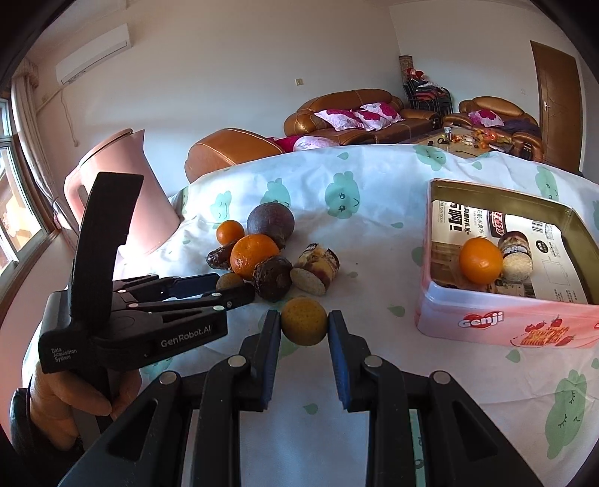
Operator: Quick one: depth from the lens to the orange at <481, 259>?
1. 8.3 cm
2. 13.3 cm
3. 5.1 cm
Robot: 2. 13.3 cm
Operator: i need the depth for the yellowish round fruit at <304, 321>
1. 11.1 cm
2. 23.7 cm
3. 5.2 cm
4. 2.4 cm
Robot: 1. 11.1 cm
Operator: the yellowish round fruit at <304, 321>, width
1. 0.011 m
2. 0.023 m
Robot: 2. 0.023 m
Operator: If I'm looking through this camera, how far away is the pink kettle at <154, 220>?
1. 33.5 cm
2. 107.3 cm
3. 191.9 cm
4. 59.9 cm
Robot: 1. 33.5 cm
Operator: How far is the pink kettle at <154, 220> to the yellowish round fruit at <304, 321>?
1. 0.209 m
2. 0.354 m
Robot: 2. 0.354 m
